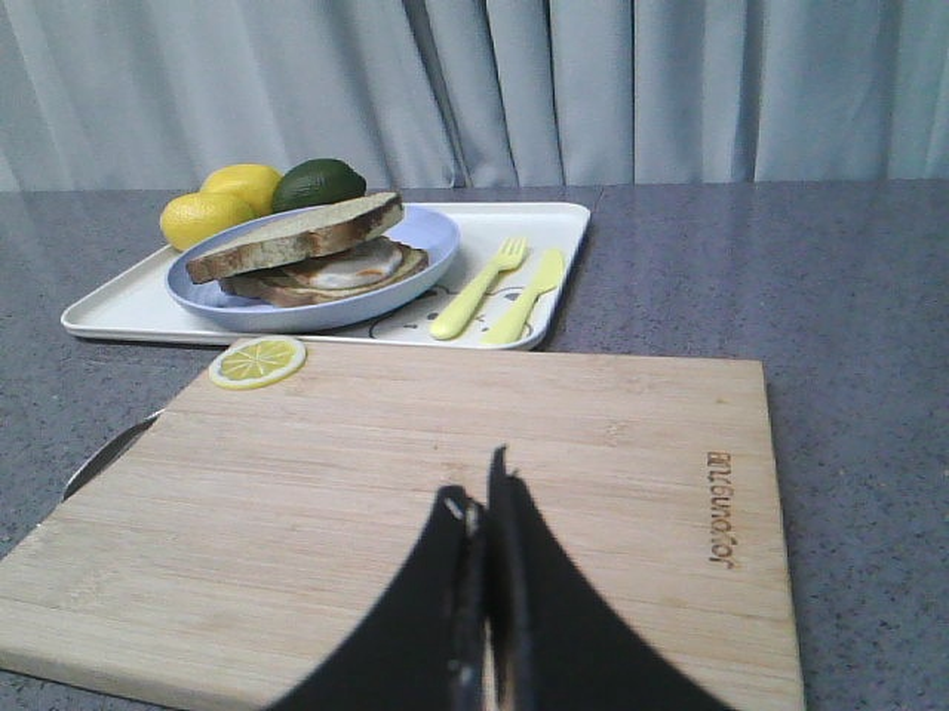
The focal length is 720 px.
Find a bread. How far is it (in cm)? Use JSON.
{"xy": [323, 230], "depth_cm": 48.6}
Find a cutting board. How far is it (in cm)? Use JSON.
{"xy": [223, 556], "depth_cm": 31.0}
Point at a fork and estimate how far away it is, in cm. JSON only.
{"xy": [452, 319], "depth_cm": 48.4}
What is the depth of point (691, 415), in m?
0.353
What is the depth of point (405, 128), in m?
0.750
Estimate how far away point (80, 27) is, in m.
0.816
